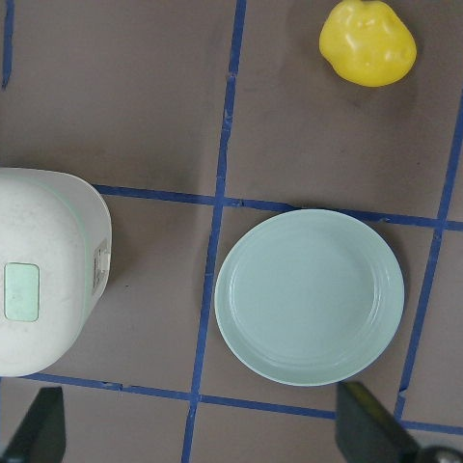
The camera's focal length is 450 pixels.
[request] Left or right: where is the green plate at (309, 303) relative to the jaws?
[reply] right
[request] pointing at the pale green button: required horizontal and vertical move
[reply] 12.0 cm left; 0.8 cm up
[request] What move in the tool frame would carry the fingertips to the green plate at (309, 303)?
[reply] 14.9 cm right; 5.3 cm down; 33.6 cm forward
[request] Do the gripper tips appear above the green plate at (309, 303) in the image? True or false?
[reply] false
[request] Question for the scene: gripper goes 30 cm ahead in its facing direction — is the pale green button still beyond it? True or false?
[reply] false
